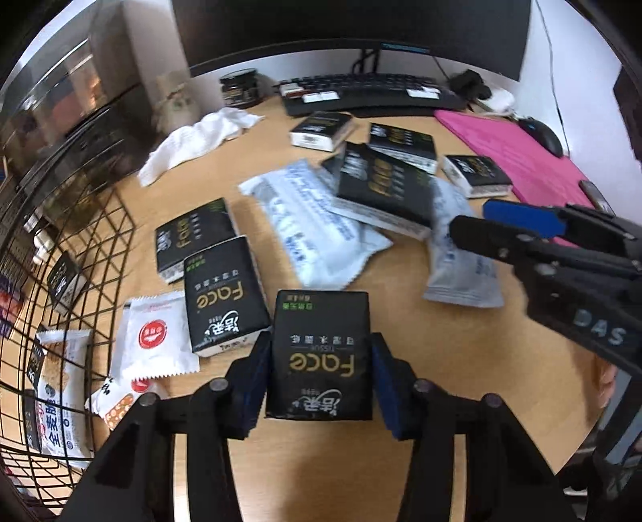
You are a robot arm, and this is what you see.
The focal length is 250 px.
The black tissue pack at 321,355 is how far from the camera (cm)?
10.6cm
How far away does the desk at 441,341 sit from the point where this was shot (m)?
0.127m
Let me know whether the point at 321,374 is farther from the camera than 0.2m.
no
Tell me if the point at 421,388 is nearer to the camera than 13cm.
yes
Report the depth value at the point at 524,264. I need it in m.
0.072m
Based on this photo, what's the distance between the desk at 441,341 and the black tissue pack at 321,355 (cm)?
7.4cm
